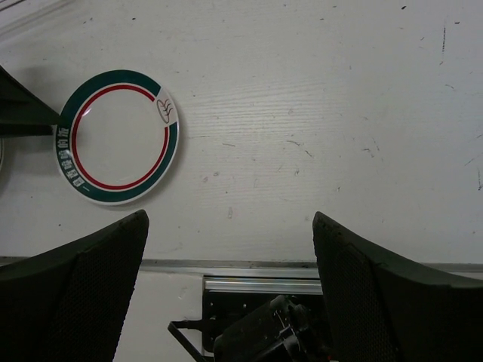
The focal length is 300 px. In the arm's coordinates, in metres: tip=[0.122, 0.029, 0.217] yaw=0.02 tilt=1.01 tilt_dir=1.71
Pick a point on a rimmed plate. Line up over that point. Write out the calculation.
Rimmed plate: at (116, 148)
Going straight down, the gripper lands at: (268, 218)
Error right in the picture ≈ -0.204 m
Error up in the picture ≈ 0.091 m
Picture right, in the arm's axes = (cos(yaw), sin(yaw)) = (cos(0.02), sin(0.02)) = (1.000, 0.020)
Picture up, in the arm's axes = (-sin(yaw), cos(yaw)) = (-0.020, 1.000)
Move = error right × picture right + error up × picture up = -0.204 × (1.000, 0.020) + 0.091 × (-0.020, 1.000) = (-0.206, 0.087) m
Target = tip + move = (0.122, 0.029) + (-0.206, 0.087) = (-0.084, 0.116) m
Distance to move = √((-0.206)² + 0.087²) = 0.224 m
Already lined up (within 0.02 m)? 0.224 ≥ 0.02, so no
